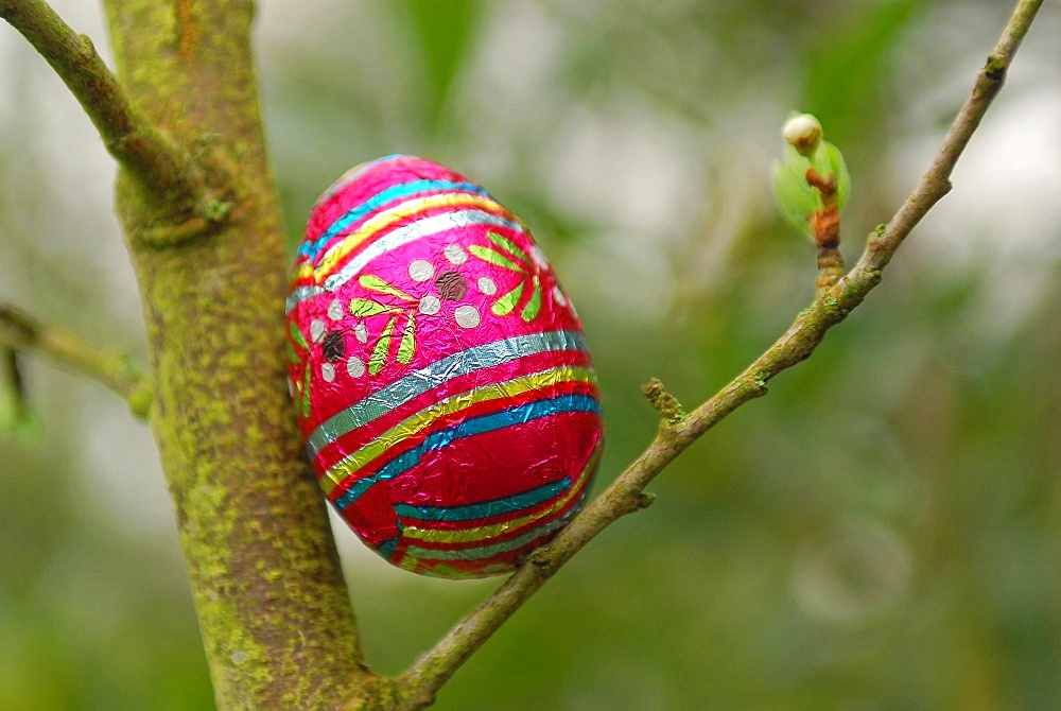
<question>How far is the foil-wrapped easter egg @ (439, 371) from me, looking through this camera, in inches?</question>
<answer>6.4 inches</answer>
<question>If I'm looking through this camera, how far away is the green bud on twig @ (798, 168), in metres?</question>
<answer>0.158 metres</answer>
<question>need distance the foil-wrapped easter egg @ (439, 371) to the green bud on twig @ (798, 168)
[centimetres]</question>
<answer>4.3 centimetres</answer>
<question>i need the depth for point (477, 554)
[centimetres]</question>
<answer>16.5 centimetres</answer>
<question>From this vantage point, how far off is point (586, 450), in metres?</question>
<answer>0.168 metres</answer>
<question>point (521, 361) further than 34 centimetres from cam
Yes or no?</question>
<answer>no</answer>
